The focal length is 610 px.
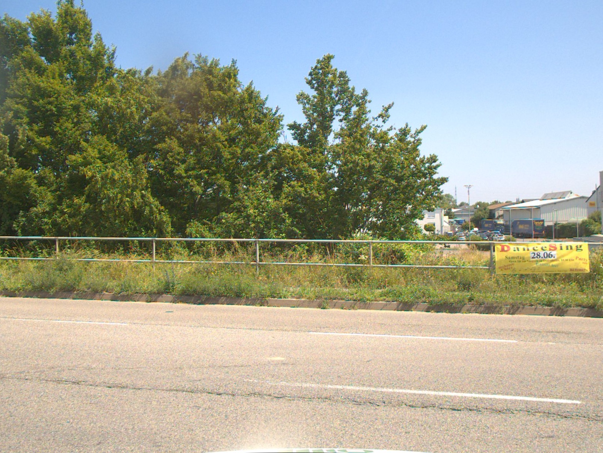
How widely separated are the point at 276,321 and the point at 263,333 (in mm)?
1427

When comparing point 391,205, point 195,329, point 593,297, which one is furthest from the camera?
point 391,205

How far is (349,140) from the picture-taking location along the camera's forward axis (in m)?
17.2

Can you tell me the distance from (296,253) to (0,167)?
373 inches

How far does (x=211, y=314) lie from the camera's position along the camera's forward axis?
11072 millimetres

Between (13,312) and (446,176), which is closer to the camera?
(13,312)

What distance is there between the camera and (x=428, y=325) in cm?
1007

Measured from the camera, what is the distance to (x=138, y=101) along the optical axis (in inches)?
781

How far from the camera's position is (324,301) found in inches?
502

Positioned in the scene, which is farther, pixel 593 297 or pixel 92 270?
pixel 92 270

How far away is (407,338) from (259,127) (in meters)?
12.3

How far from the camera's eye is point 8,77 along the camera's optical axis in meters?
21.1

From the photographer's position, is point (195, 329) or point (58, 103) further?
point (58, 103)

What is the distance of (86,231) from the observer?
1894 centimetres

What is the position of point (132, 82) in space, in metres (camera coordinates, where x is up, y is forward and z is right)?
(4.68, 20.61, -5.76)

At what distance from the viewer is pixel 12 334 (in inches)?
341

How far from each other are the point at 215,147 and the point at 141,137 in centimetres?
278

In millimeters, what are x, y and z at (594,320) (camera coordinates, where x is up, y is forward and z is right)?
(-1587, 10914, 5219)

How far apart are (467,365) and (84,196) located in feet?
53.6

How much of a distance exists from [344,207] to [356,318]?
768 centimetres

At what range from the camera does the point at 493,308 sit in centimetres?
1213

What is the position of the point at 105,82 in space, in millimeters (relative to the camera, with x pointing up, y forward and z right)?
(5576, 24708, -8018)

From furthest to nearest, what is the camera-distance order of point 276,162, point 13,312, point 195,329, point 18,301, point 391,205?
1. point 276,162
2. point 391,205
3. point 18,301
4. point 13,312
5. point 195,329
